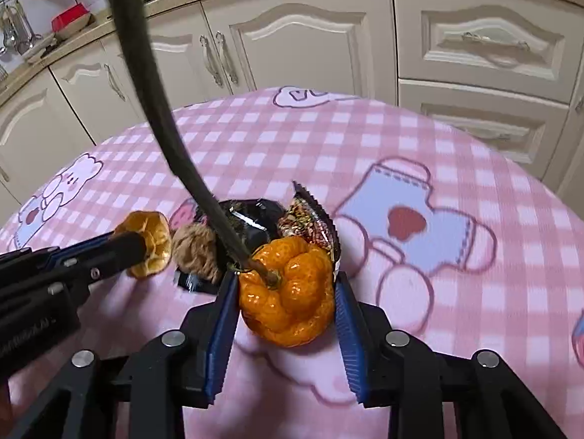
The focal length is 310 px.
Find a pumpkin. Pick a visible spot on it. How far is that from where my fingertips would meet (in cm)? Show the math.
Where the fingertips would meet: at (289, 288), depth: about 12.9 cm
Pumpkin: at (290, 314), depth: about 10.6 cm
Ahead = object depth - fingertip depth = 10.6 - 12.9 = -2.3 cm
Right of the fingertips: about 0.0 cm
Down from the fingertips: about 0.3 cm
Distance = sqrt(ahead^2 + right^2 + down^2) = sqrt((-2.3)^2 + 0.0^2 + 0.3^2) = 2.3 cm
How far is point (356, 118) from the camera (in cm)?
21.2
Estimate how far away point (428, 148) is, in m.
0.178
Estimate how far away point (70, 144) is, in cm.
105.6
